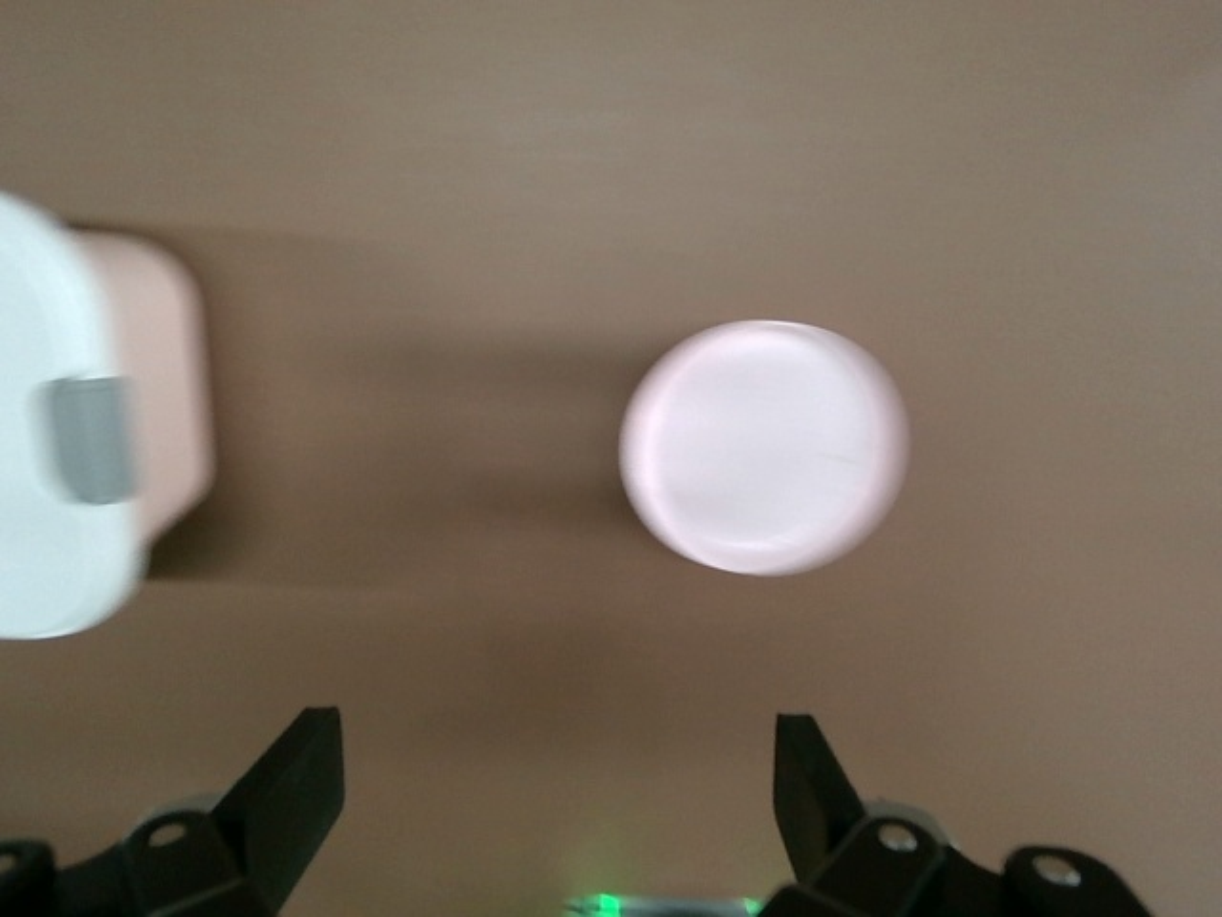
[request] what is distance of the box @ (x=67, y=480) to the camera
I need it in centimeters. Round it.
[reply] Around 38 cm.
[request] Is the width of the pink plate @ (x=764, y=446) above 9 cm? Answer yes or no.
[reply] Yes.
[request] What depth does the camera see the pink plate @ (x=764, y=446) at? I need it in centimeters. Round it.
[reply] 54 cm or so.
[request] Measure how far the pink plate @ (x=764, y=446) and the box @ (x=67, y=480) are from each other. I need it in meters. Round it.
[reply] Looks like 0.42 m.
